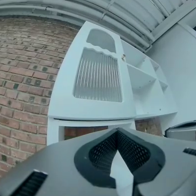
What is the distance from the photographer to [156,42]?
965 millimetres

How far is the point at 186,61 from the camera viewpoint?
1.680 feet

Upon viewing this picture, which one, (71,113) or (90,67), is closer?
(71,113)

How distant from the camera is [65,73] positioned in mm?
240

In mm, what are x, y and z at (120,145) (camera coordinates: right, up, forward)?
(28, -70, 96)

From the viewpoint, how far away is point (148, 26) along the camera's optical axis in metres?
0.901

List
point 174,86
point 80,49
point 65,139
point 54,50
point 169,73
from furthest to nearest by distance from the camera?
point 169,73 > point 174,86 > point 54,50 > point 65,139 > point 80,49

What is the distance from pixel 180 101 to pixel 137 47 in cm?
121.0

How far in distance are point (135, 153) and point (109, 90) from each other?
9.59 inches

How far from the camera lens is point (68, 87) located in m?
0.230

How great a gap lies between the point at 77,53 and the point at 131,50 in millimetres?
598

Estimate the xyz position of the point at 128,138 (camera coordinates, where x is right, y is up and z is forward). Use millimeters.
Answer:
(33, -48, 77)

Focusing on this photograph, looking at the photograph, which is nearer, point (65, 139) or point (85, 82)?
point (85, 82)

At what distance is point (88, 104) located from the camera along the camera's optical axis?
23.5 cm

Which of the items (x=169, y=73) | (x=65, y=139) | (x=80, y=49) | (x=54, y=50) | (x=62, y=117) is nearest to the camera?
(x=62, y=117)

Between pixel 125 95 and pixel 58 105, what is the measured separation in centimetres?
24.1

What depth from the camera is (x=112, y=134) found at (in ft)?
0.311

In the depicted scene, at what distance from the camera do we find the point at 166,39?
765mm

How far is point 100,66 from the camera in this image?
0.314 metres

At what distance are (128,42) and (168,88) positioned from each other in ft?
3.426

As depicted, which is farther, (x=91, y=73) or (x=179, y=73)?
(x=179, y=73)

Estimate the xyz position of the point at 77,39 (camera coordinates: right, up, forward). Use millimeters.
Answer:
(-115, 272, 308)

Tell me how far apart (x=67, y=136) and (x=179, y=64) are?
154.6 cm
